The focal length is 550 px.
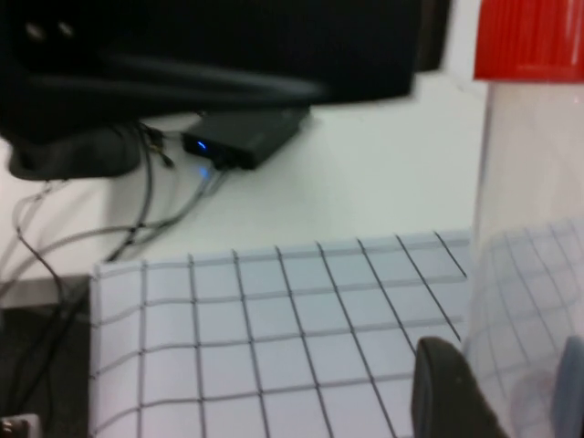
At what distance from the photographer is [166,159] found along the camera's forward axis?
58.1cm

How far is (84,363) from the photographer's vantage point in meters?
0.36

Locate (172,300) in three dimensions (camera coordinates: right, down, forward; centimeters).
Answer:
(-8.5, 5.7, 41.8)

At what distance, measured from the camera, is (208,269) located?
1.479 feet

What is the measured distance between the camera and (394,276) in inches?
18.01

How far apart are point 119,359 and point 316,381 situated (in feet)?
0.43

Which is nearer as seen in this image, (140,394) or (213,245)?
(140,394)

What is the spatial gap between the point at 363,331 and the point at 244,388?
10.0 centimetres

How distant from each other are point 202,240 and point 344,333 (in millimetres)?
156

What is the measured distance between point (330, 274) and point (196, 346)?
13.2 cm

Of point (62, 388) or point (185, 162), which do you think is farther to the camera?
point (185, 162)

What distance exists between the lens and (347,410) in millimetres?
346

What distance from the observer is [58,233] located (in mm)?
477

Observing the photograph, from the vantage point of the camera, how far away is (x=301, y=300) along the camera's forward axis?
0.43 m

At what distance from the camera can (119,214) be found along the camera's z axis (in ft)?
1.65

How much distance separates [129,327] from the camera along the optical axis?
39.3 cm

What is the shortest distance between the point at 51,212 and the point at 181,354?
8.42 inches

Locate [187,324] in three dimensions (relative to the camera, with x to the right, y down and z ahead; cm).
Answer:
(-7.0, 7.2, 39.9)

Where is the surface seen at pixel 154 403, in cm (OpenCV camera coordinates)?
(-8.0, 11.0, 34.2)

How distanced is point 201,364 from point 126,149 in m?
0.30
